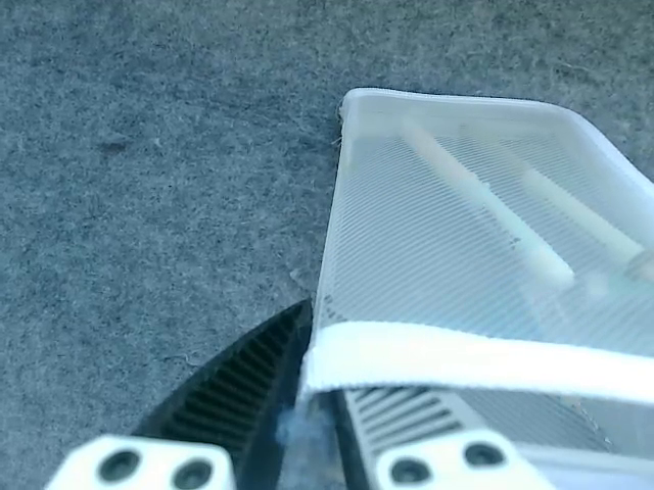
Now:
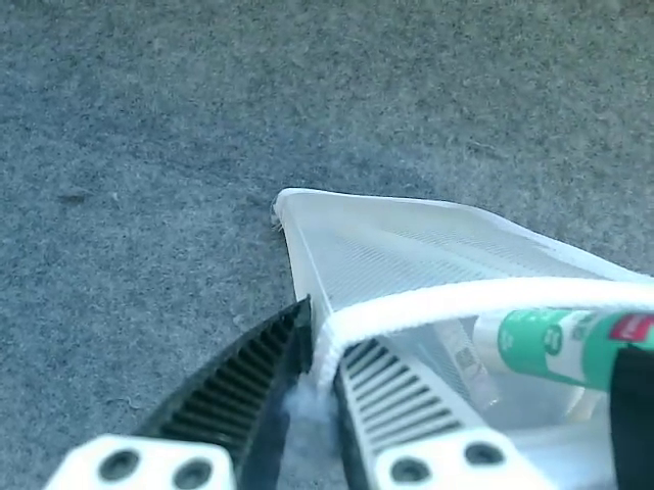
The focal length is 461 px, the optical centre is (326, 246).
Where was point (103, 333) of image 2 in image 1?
[155, 289]
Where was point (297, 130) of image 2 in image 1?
[354, 58]
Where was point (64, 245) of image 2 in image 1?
[109, 197]
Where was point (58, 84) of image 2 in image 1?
[88, 18]
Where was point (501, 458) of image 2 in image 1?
on the gripper
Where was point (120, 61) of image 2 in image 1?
out of view
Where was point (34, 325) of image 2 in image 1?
[85, 281]
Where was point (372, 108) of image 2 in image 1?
[441, 28]
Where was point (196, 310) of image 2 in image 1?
[250, 265]
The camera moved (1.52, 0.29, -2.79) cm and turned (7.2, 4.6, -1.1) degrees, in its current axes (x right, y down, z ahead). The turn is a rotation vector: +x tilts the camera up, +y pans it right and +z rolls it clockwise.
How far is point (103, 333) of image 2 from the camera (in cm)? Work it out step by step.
In image 1: (155, 289)
Lens distortion: small
Corrected for the turn = (155, 289) rotated by (-7.2, -4.6, 1.1) degrees = (106, 347)
Shift in y = 347 − 333 = 14 px
Pixels from centre = 347 − 246 = 101 px
Depth = (focal length × move down − pixels from centre × move ahead) / shift = (461 × 0.29 − 101 × (-2.79)) / 14 = (133.69 − (-281.79)) / 14 = 415.48 / 14 = 29.7 cm
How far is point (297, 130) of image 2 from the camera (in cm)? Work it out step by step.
In image 1: (354, 58)
Lens distortion: small
Corrected for the turn = (354, 58) rotated by (-7.2, -4.6, 1.1) degrees = (319, 123)
Shift in x = 319 − 297 = 22 px
Pixels from centre = 319 − 326 = -7 px
Depth = (focal length × move right − pixels from centre × move ahead) / shift = (461 × 1.52 − (-7) × (-2.79)) / 22 = (700.72 − 19.53) / 22 = 681.19 / 22 = 31.0 cm
